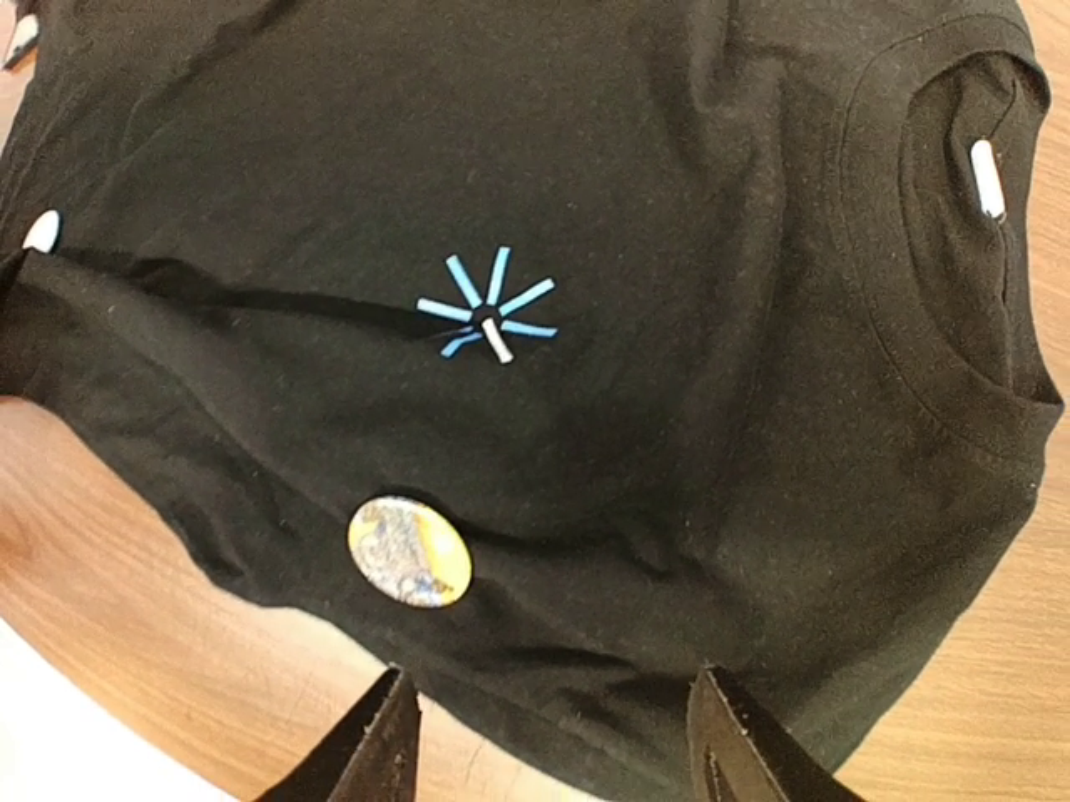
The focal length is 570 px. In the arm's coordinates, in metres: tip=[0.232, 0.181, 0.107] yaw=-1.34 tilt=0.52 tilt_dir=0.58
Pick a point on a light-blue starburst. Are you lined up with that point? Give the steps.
Light-blue starburst: pixel (485, 311)
Going straight down, the gripper lands at: (601, 586)
Gap right in the image ≈ -0.040 m
Gap up in the image ≈ 0.093 m
Image right, in the arm's axes = (cos(yaw), sin(yaw)) = (cos(-1.34), sin(-1.34)) = (0.229, -0.973)
Image up, in the arm's axes = (-sin(yaw), cos(yaw)) = (0.973, 0.229)
Move = gap right * image right + gap up * image up = -0.040 * (0.229, -0.973) + 0.093 * (0.973, 0.229) = (0.081, 0.060) m
Target = tip + move = (0.232, 0.181) + (0.081, 0.060) = (0.313, 0.241) m
Distance to move = sqrt(0.081^2 + 0.060^2) = 0.101 m
Lined up (within 0.02 m)? 0.101 >= 0.02, so no
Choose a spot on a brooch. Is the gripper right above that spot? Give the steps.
Brooch: pixel (410, 550)
Going straight down, the gripper lands at: (601, 586)
Gap right in the image ≈ -0.061 m
Gap up in the image ≈ 0.012 m
Image right, in the arm's axes = (cos(yaw), sin(yaw)) = (cos(-1.34), sin(-1.34)) = (0.229, -0.973)
Image up, in the arm's axes = (-sin(yaw), cos(yaw)) = (0.973, 0.229)
Move = gap right * image right + gap up * image up = -0.061 * (0.229, -0.973) + 0.012 * (0.973, 0.229) = (-0.002, 0.062) m
Target = tip + move = (0.232, 0.181) + (-0.002, 0.062) = (0.230, 0.243) m
Distance to move = sqrt((-0.002)^2 + 0.062^2) = 0.062 m
Lined up (within 0.02 m)? 0.062 >= 0.02, so no
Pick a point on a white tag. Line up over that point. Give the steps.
White tag: pixel (988, 177)
Going straight down, the gripper lands at: (601, 586)
Gap right in the image ≈ 0.150 m
Gap up in the image ≈ 0.137 m
Image right, in the arm's axes = (cos(yaw), sin(yaw)) = (cos(-1.34), sin(-1.34)) = (0.229, -0.973)
Image up, in the arm's axes = (-sin(yaw), cos(yaw)) = (0.973, 0.229)
Move = gap right * image right + gap up * image up = 0.150 * (0.229, -0.973) + 0.137 * (0.973, 0.229) = (0.168, -0.115) m
Target = tip + move = (0.232, 0.181) + (0.168, -0.115) = (0.400, 0.066) m
Distance to move = sqrt(0.168^2 + (-0.115)^2) = 0.204 m
Lined up before moving (within 0.02 m)? 0.204 >= 0.02, so no
